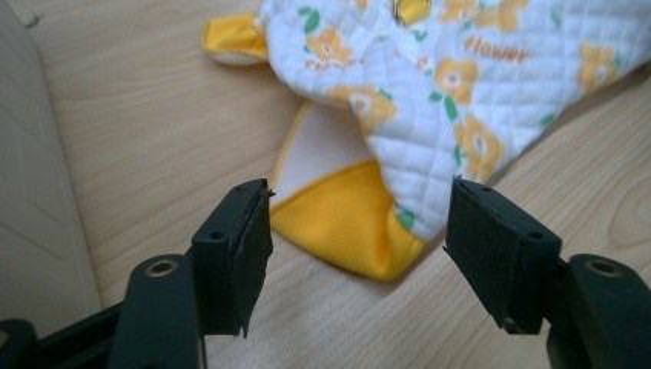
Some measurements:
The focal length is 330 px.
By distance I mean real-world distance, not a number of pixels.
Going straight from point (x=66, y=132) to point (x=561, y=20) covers 10.3 in.
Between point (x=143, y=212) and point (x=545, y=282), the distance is 6.1 in.
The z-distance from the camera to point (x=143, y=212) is 6.0 in.
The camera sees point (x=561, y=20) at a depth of 6.4 in.
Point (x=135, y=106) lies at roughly 7.5 in from the camera.
